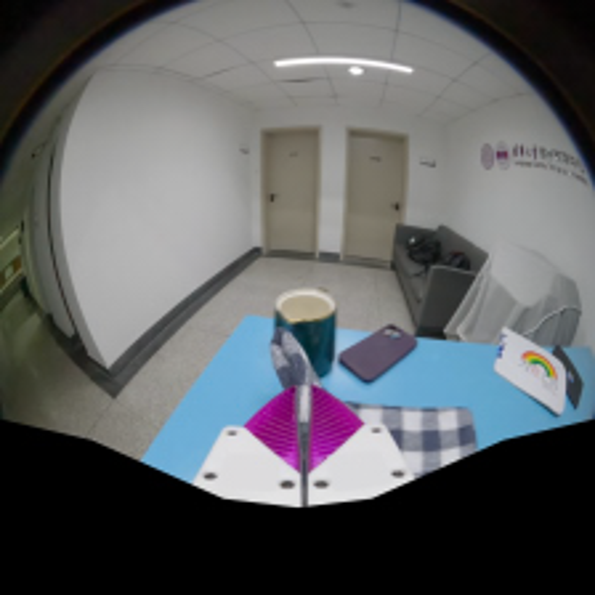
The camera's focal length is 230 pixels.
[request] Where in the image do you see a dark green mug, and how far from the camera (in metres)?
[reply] (309, 330), 0.32 m
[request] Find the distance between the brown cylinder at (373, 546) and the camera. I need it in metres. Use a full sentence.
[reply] I don't see the brown cylinder anywhere in the frame.
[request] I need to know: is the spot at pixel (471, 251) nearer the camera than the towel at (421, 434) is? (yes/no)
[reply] No.
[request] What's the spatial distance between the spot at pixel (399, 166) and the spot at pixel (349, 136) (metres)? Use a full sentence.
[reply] The distance of the spot at pixel (399, 166) from the spot at pixel (349, 136) is about 0.89 m.
